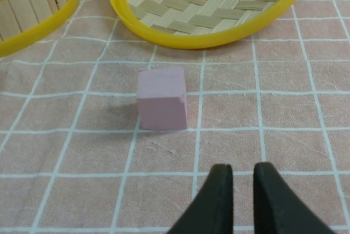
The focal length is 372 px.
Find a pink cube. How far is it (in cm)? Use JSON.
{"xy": [162, 98], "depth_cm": 26.2}
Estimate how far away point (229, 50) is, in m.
0.360
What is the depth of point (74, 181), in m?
0.253
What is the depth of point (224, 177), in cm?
10.3
